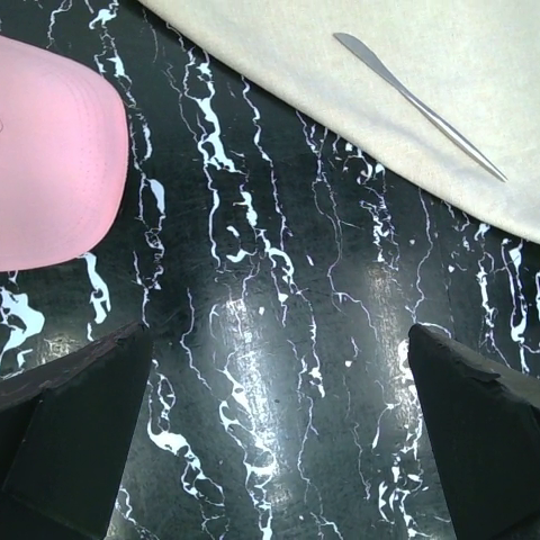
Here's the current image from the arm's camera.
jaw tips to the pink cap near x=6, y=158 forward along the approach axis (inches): 5.4
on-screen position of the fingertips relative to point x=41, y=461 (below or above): above
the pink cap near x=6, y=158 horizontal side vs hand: left
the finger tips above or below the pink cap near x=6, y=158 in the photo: below
